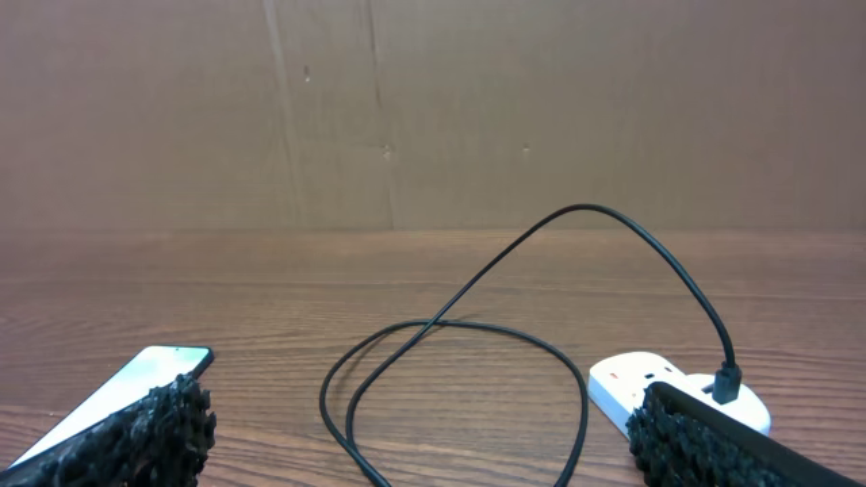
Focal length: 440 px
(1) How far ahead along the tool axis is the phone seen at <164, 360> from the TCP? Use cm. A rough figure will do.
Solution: 25
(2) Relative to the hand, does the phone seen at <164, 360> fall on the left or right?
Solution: left
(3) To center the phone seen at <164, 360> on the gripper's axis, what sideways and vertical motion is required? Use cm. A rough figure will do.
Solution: 25 left, 20 down
